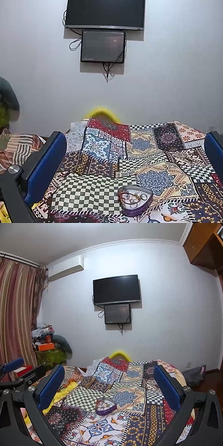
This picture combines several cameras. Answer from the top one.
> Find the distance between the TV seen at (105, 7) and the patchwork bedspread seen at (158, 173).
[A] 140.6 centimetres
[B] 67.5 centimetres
A
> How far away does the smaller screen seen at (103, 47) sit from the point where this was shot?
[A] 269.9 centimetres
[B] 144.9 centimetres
B
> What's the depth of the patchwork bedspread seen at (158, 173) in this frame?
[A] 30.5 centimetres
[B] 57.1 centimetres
B
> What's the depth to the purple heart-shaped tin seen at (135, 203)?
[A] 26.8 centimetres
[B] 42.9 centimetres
B
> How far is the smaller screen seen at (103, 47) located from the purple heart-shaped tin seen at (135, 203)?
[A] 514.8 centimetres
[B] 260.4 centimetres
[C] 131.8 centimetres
C
